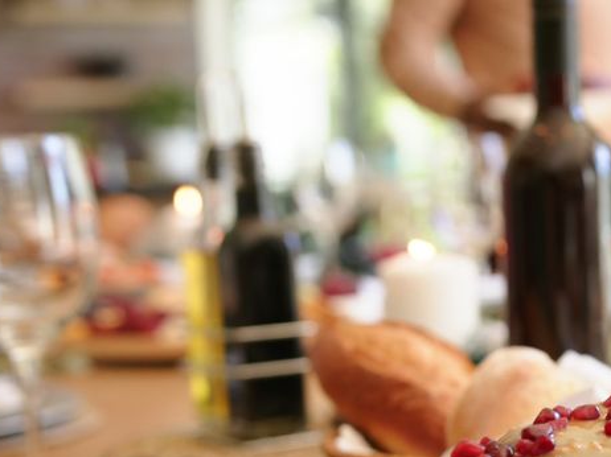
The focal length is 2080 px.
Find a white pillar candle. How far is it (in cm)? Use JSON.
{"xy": [433, 291], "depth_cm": 151.2}
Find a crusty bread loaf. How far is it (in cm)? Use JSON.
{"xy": [390, 381], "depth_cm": 122.9}
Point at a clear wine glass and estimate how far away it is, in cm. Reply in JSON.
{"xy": [16, 243], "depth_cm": 134.3}
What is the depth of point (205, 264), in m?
1.544
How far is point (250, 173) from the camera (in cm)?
152.0
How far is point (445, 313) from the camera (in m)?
1.515
